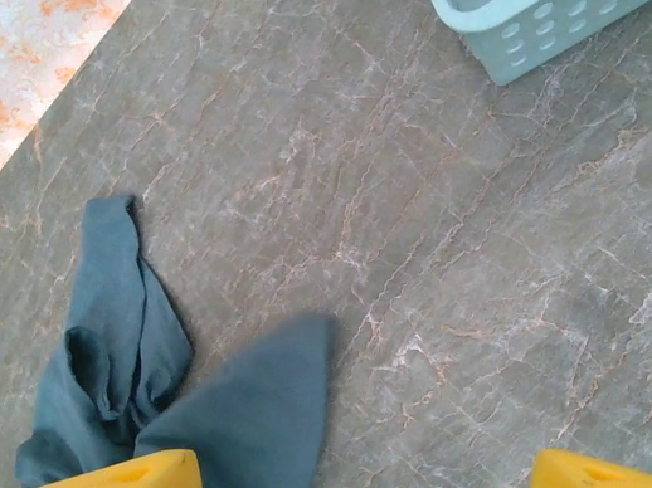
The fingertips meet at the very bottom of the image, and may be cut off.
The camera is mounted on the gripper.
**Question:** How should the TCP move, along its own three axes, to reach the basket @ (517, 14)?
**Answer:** Right by 5.9 cm; up by 8.5 cm; forward by 14.6 cm

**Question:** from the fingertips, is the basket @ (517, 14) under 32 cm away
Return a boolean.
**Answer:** True

